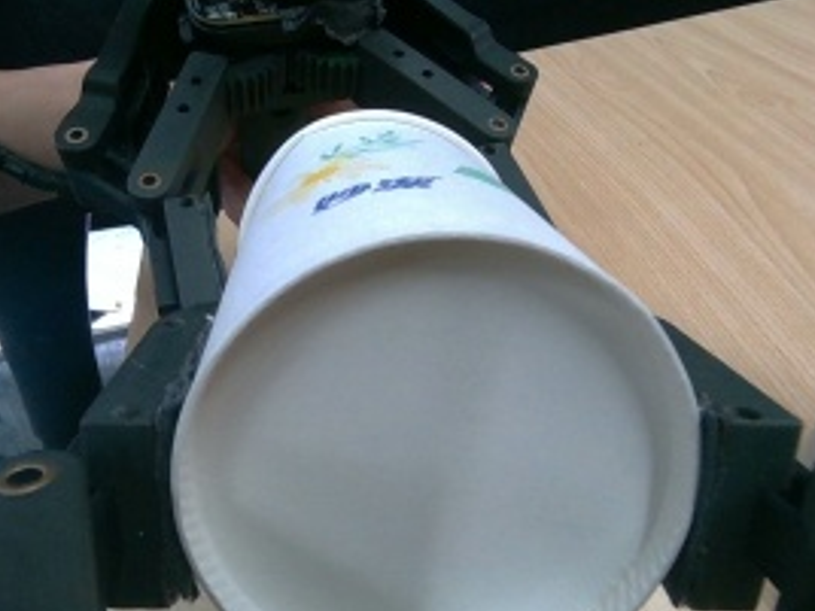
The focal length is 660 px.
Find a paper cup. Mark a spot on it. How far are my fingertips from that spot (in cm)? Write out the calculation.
Where the fingertips would meet: at (397, 363), depth ≈ 11.2 cm
Paper cup: at (433, 451), depth ≈ 7.3 cm
Ahead = object depth - fingertip depth = 7.3 - 11.2 = -3.9 cm
Right of the fingertips ≈ 0.1 cm
Down from the fingertips ≈ 0.7 cm
Distance = √(ahead² + right² + down²) = √((-3.9)² + 0.1² + 0.7²) = 4.0 cm
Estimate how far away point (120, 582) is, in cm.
7.5
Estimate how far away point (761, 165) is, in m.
0.357
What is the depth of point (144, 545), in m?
0.074
